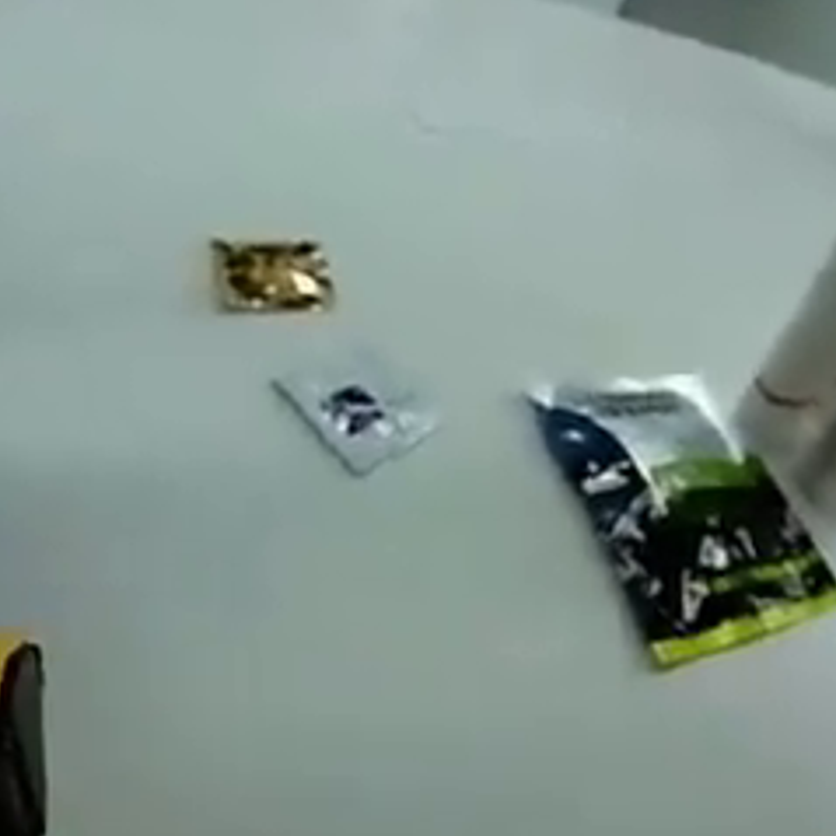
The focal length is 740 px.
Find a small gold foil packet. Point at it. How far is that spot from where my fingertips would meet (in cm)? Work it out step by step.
Where the fingertips would meet: pixel (476, 601), depth ≈ 12.4 cm
Small gold foil packet: pixel (253, 274), depth ≈ 38.2 cm
Ahead = object depth - fingertip depth = 38.2 - 12.4 = 25.8 cm
Right of the fingertips ≈ -12.5 cm
Down from the fingertips ≈ -7.3 cm
Straight-line distance = √(ahead² + right² + down²) = √(25.8² + (-12.5)² + (-7.3)²) = 29.6 cm
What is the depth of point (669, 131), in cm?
80.6
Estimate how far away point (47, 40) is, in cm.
55.9
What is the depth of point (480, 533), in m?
0.293
